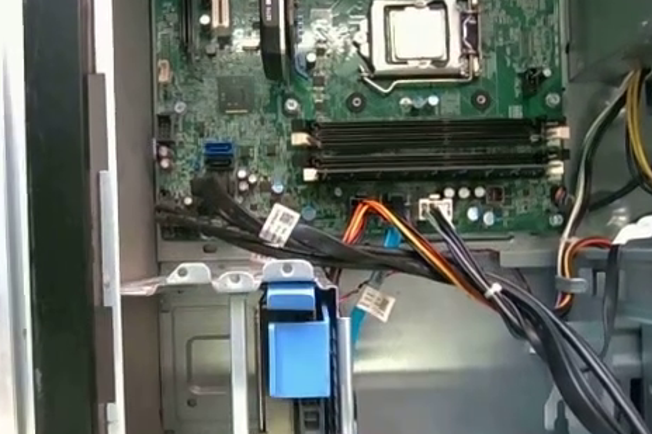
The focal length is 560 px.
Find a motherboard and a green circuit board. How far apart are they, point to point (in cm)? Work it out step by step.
Motherboard: at (351, 56), depth ~ 33.3 cm
Green circuit board: at (217, 94), depth ~ 33.2 cm
Difference in the image plane ~ 8.4 cm
Depth difference = 33.3 - 33.2 = 0.1 cm
Total distance = sqrt(difference in the image plane**2 + depth difference**2) = sqrt(8.4**2 + 0.1**2) = 8.4 cm
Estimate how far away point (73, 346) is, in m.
0.17
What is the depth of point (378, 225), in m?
0.33
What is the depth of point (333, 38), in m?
0.33
